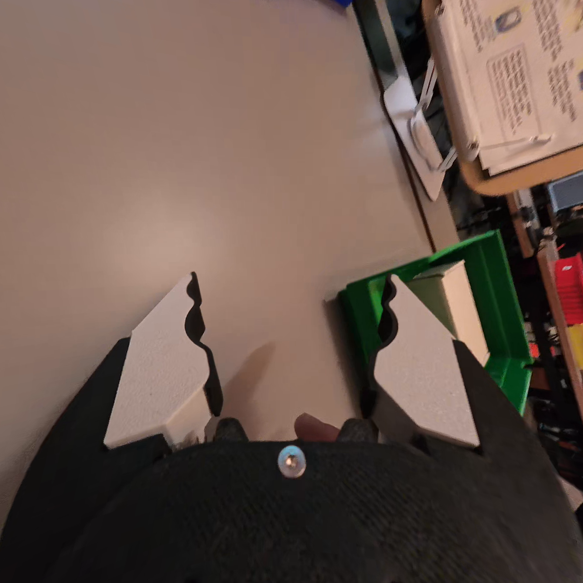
If I drew a straight line from the surface at (259, 300) to the green bin at (504, 315), how long would it be (cm)?
Answer: 40.5
If I drew a straight line from the surface at (496, 420) to the surface at (316, 313), how long would it be (cm)?
Answer: 18.9
If I drew a straight line from the surface at (366, 103) to the surface at (341, 108), how long would it be (cm)?
Answer: 8.4
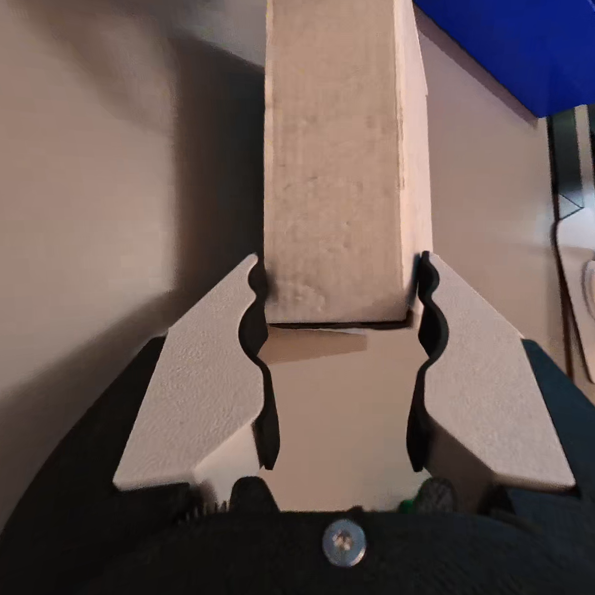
If I drew a straight line from the white mailer box at (332, 135) to the surface at (584, 474), how long would it be (cm)?
Answer: 12.0
If I drew a straight line from the surface at (106, 368) to the surface at (501, 338), how long would it be (cm)?
Answer: 14.7
If I drew a straight line from the surface at (103, 244) to the surface at (14, 69), how long would it be (cm)?
Answer: 7.1
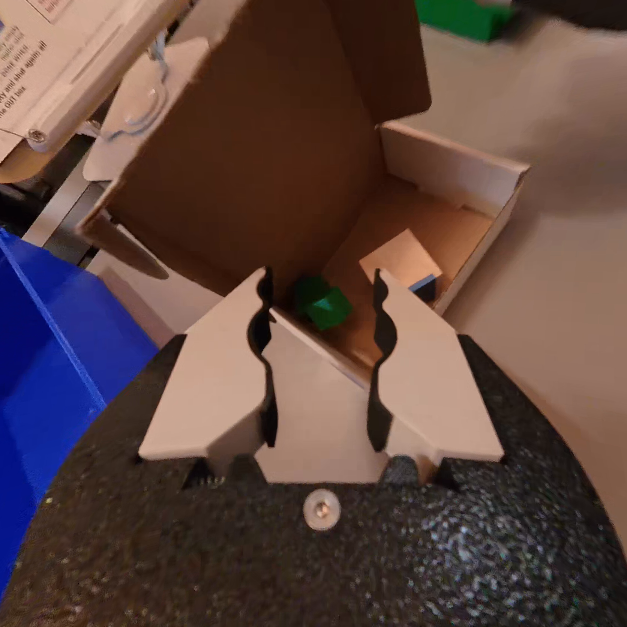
If I drew a straight line from the surface at (487, 322) to the green cube at (324, 306), how long would it be (cm)?
Answer: 11.0
If I drew a straight line from the surface at (288, 186) to the surface at (314, 344), how long would it be (cm)?
Answer: 9.5
If I drew a straight line from the surface at (245, 18) to the surface at (562, 113), how long would it be (cm)?
Answer: 23.3
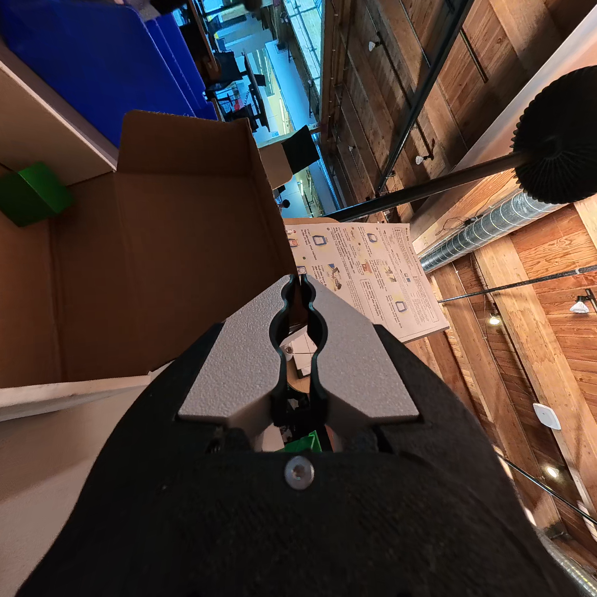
If I drew a straight line from the open mailer box at (161, 242) to the surface at (430, 152), how long would it be (cm)?
Answer: 483.9
If I drew a straight line from the surface at (447, 139) to the surface at (229, 576), how long would it be (cm)?
Answer: 434.3
If I drew a straight line from the surface at (252, 279) to the surface at (304, 399), how long would it be (cm)?
Answer: 170.3
